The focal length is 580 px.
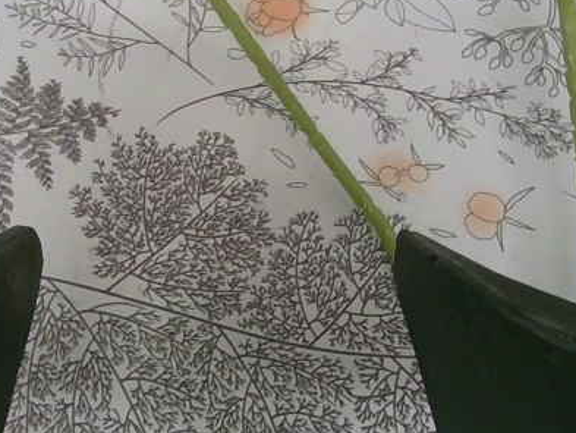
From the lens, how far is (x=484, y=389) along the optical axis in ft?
0.35

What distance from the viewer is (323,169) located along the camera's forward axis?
7.19 inches

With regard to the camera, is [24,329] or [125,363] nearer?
[24,329]

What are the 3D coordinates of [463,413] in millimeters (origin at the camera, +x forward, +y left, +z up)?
(115, -32, -36)

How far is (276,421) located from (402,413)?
0.04 metres

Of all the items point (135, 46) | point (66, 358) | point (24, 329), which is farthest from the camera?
point (135, 46)

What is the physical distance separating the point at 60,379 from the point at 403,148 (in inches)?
4.93

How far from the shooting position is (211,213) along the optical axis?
0.18 metres

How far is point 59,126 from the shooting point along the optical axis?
0.584ft

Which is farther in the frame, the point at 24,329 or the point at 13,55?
the point at 13,55

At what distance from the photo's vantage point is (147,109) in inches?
7.15

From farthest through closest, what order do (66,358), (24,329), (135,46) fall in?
(135,46) → (66,358) → (24,329)

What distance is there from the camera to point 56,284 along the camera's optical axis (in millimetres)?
169

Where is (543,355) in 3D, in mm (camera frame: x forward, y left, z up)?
(87, -35, -19)

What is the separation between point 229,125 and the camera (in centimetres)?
18.3

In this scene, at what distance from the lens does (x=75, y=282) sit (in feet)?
0.56

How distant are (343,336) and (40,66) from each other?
131 mm

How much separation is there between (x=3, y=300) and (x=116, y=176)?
65mm

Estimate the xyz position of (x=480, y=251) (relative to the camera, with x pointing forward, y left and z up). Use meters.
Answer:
(0.182, -0.057, -0.010)

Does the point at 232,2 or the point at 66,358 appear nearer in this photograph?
the point at 66,358

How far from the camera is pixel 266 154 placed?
0.18m

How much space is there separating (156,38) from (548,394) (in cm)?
15.3

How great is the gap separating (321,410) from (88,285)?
0.251 feet
